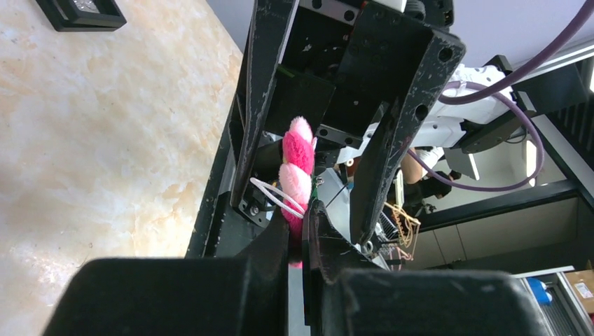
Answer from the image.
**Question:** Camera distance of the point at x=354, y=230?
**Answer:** approx. 172 mm

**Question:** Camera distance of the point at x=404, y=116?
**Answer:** approx. 170 mm

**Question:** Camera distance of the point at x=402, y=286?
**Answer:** approx. 40 mm

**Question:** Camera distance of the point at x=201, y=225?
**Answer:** approx. 366 mm

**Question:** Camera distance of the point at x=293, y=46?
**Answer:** approx. 188 mm

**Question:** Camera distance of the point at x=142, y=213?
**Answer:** approx. 291 mm

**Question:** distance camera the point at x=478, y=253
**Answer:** approx. 4045 mm

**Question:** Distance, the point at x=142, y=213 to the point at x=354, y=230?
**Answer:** approx. 219 mm

